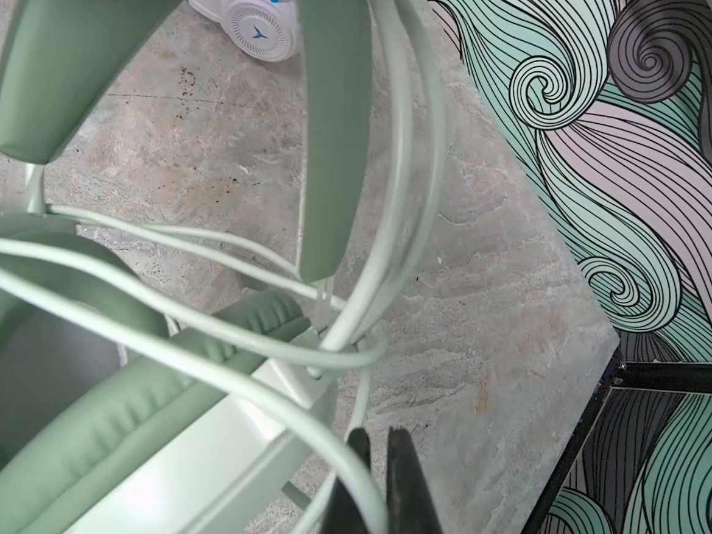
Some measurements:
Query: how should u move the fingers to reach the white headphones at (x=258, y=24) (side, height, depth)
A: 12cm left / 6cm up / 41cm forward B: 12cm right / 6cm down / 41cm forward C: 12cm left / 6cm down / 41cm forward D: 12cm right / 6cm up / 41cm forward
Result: A
